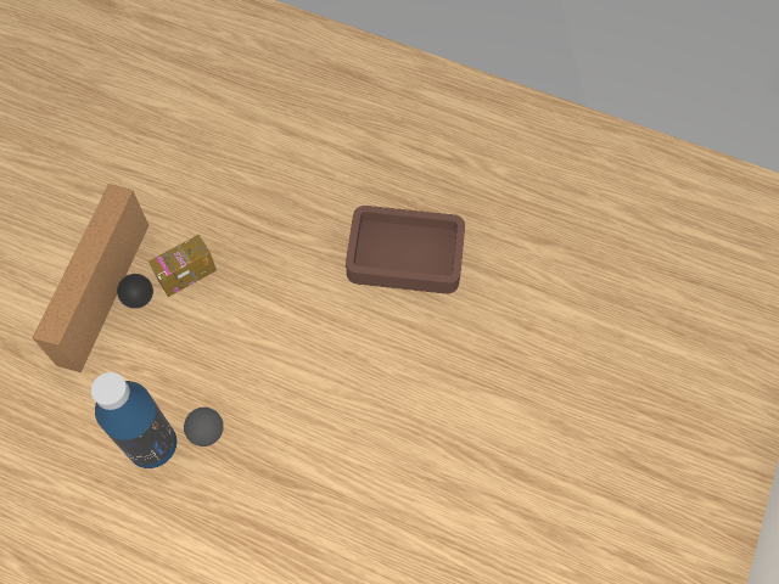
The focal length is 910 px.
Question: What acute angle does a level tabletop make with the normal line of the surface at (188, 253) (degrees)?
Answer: 90°

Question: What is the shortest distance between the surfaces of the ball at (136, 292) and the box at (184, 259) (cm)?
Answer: 0.8 centimetres

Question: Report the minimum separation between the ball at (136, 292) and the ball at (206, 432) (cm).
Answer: 13.9 centimetres

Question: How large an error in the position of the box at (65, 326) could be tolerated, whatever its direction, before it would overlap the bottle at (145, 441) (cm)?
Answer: 8.9 centimetres

